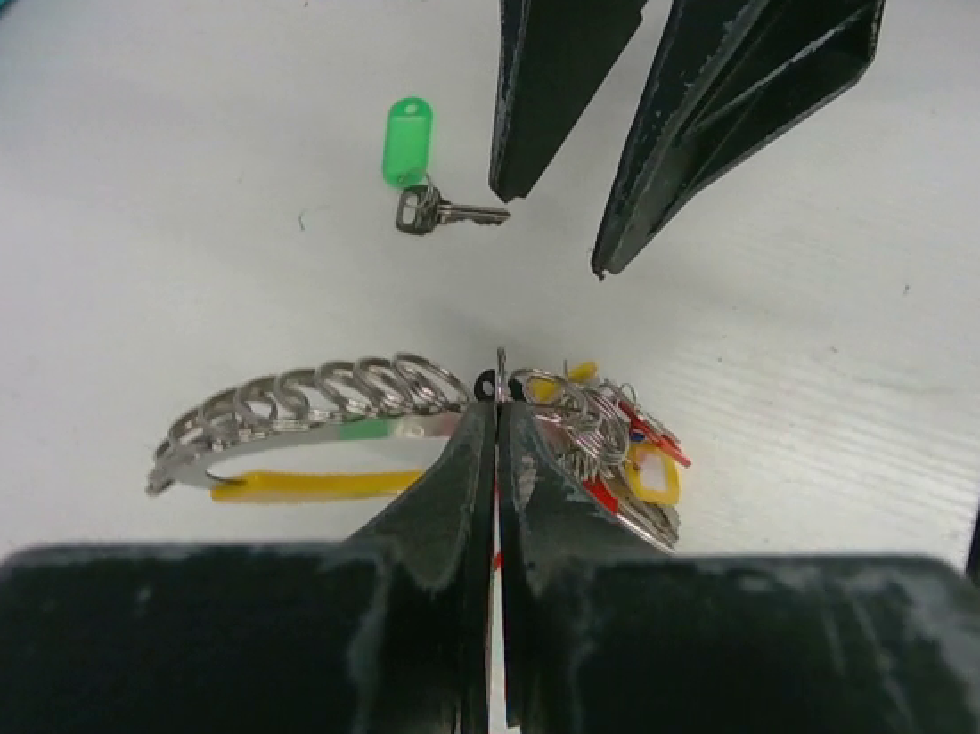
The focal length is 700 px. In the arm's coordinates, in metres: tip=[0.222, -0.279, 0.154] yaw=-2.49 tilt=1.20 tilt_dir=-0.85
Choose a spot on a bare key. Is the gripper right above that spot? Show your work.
Bare key: at (423, 209)
Going straight down, the gripper lands at: (496, 414)
Gap right in the picture ~ -0.058 m
Gap up in the picture ~ 0.121 m
Picture right, in the arm's axes = (cos(yaw), sin(yaw)) = (cos(-2.49), sin(-2.49)) = (-0.795, -0.606)
Picture up, in the arm's axes = (-sin(yaw), cos(yaw)) = (0.606, -0.795)
Move = gap right * picture right + gap up * picture up = -0.058 * (-0.795, -0.606) + 0.121 * (0.606, -0.795) = (0.119, -0.061) m
Target = tip + move = (0.222, -0.279) + (0.119, -0.061) = (0.341, -0.340) m
Length of the move = sqrt(0.119**2 + (-0.061)**2) = 0.134 m
Lined up (within 0.02 m)? 0.134 >= 0.02, so no
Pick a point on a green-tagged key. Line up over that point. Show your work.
Green-tagged key: at (412, 116)
Going straight down, the gripper lands at: (496, 414)
Gap right in the picture ~ -0.064 m
Gap up in the picture ~ 0.170 m
Picture right, in the arm's axes = (cos(yaw), sin(yaw)) = (cos(-2.49), sin(-2.49)) = (-0.795, -0.606)
Picture up, in the arm's axes = (-sin(yaw), cos(yaw)) = (0.606, -0.795)
Move = gap right * picture right + gap up * picture up = -0.064 * (-0.795, -0.606) + 0.170 * (0.606, -0.795) = (0.154, -0.096) m
Target = tip + move = (0.222, -0.279) + (0.154, -0.096) = (0.376, -0.375) m
Length of the move = sqrt(0.154**2 + (-0.096)**2) = 0.181 m
Lined up before moving (within 0.02 m)? 0.181 >= 0.02, so no
